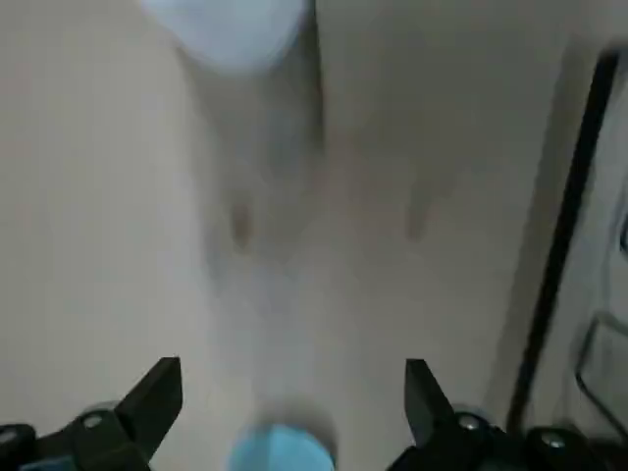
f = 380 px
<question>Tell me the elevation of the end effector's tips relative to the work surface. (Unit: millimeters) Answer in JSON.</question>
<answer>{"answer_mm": 73}</answer>
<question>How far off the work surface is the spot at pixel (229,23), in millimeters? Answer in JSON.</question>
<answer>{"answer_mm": 70}</answer>
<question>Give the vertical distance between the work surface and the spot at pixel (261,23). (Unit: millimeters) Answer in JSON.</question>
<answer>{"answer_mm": 57}</answer>
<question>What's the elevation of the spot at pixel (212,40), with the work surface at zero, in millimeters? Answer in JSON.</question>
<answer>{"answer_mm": 71}</answer>
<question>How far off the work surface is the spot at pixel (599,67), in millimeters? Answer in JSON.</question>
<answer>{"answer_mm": 0}</answer>
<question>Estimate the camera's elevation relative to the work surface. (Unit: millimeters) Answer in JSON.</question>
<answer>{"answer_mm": 212}</answer>
